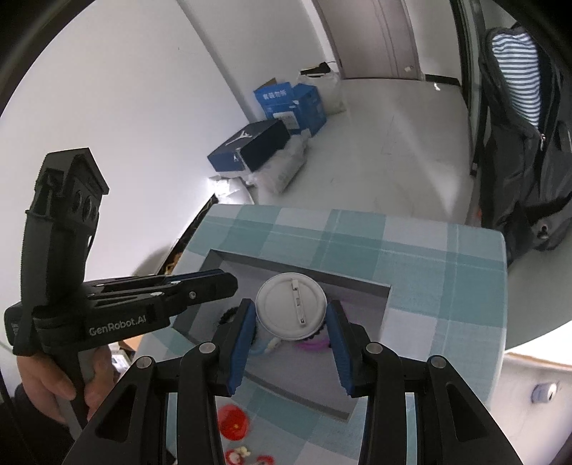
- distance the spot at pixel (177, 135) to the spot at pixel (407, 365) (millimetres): 1106
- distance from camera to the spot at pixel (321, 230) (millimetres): 262
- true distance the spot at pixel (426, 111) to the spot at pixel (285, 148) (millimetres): 1007
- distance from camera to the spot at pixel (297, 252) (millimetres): 257
